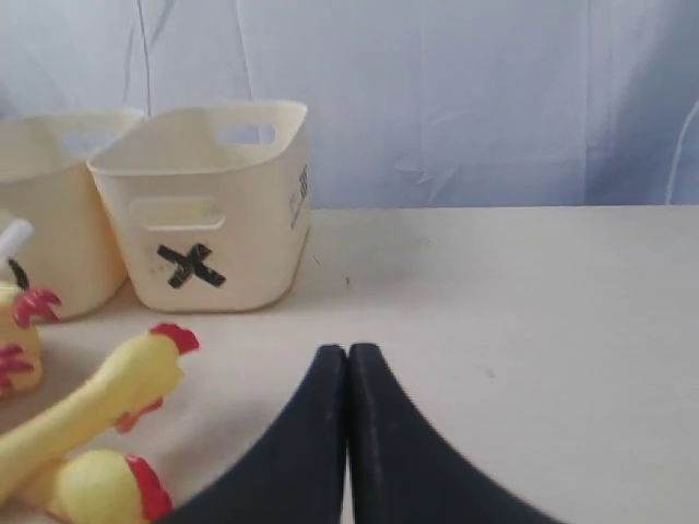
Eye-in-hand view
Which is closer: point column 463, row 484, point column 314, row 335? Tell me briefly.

Point column 463, row 484 is nearer the lens.

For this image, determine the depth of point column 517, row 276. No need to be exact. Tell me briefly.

Somewhere near 53cm.

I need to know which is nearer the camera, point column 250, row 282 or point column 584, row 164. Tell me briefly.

Point column 250, row 282 is the nearer one.

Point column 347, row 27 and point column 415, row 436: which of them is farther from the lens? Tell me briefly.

That's point column 347, row 27.

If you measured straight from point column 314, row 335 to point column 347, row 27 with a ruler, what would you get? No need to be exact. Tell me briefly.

45cm

